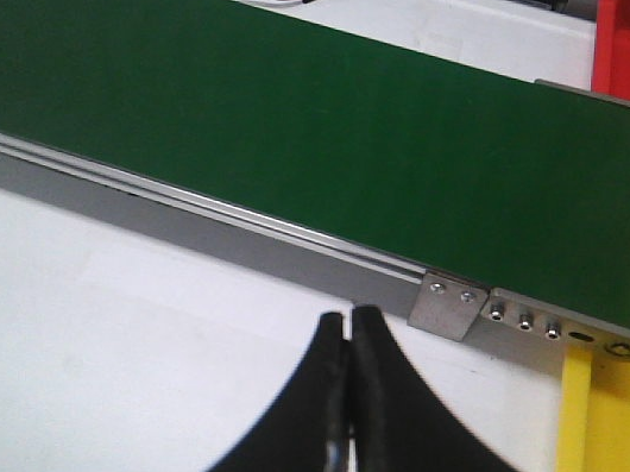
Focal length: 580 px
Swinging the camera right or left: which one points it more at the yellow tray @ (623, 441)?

right

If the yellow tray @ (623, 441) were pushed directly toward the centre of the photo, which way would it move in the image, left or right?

left

